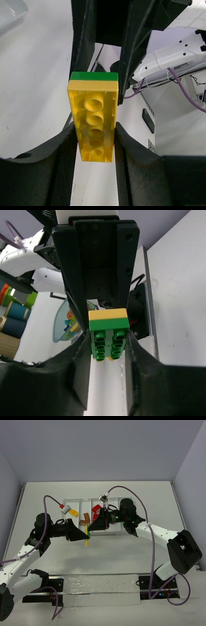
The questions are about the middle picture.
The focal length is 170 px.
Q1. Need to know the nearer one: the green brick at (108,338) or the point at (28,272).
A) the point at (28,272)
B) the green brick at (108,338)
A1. B

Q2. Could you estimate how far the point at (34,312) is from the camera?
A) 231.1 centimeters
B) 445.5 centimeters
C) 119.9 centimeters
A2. A

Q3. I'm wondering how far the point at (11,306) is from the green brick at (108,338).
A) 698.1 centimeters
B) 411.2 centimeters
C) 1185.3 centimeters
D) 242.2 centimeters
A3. D

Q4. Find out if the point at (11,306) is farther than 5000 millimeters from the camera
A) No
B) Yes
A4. A

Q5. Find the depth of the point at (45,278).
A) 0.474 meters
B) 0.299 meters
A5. A

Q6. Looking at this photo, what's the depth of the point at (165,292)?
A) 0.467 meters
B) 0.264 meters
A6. A

